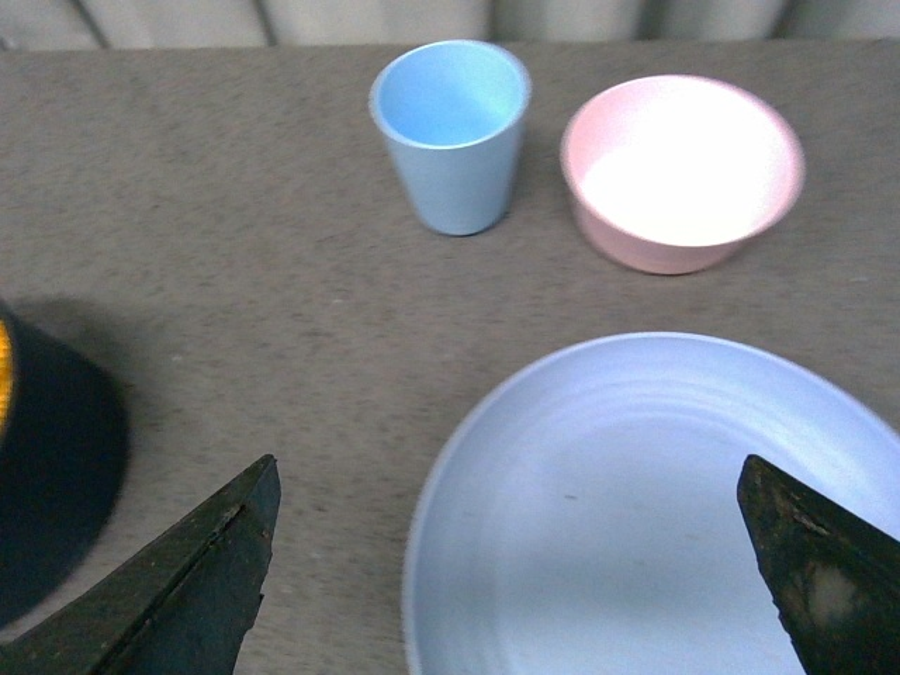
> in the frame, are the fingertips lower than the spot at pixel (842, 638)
No.
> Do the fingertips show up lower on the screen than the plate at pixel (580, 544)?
No.
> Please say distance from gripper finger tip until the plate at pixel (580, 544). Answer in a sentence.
It's 0.169 meters.
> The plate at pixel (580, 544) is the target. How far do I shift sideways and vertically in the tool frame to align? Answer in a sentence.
You'd move 0.049 meters right and 0.131 meters down.
